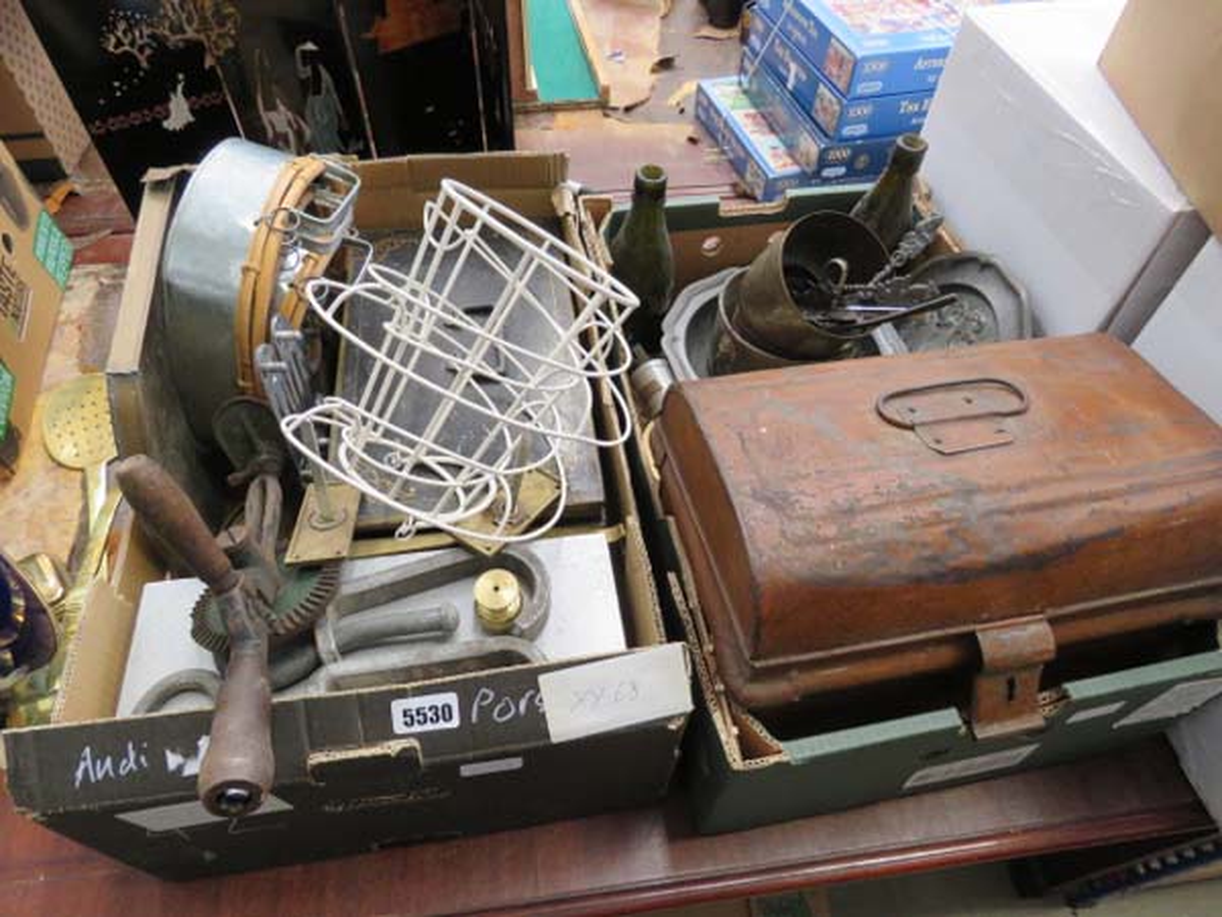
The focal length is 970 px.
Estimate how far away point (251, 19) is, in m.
0.921
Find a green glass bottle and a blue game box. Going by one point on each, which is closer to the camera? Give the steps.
Green glass bottle: pixel (646, 255), depth ≈ 90.2 cm
Blue game box: pixel (776, 149), depth ≈ 110.5 cm
Compare the depths: 90.2 < 110.5
Closer: green glass bottle
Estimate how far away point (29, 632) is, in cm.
64.4
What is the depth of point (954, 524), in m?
0.580
